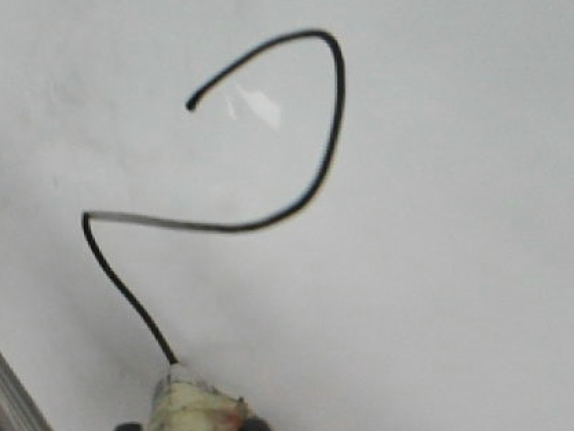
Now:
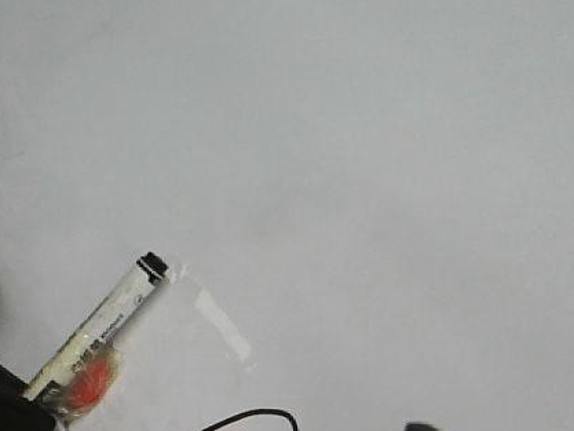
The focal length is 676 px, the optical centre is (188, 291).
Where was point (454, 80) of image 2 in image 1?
out of view
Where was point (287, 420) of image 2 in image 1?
[321, 42]
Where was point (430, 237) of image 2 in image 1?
out of view
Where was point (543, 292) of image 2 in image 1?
out of view
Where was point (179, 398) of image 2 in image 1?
[156, 53]
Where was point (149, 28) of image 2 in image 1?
out of view
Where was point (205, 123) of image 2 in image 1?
out of view
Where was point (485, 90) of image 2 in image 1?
out of view
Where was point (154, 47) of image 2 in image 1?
out of view
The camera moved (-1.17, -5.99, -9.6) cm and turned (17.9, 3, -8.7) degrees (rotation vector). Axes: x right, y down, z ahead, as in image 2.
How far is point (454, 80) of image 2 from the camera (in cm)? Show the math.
In image 1: out of view, so can't triangulate
Estimated depth ~ 31.6 cm
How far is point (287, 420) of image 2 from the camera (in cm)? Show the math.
In image 1: (321, 42)
Lens distortion: small
Without the rotation = (321, 42) rotated by (-17.9, -3, 8.7) degrees = (296, 283)
Shift in y = 283 - 420 = -137 px
Pixels from centre = 283 - 291 = -8 px
Depth = (focal length * move down - pixels from centre * move ahead) / shift = (676 * (-5.99) - (-8) * (-9.6)) / (-137) = (-4049.24 - 76.8) / (-137) = -4126.04 / (-137) = 30.1 cm
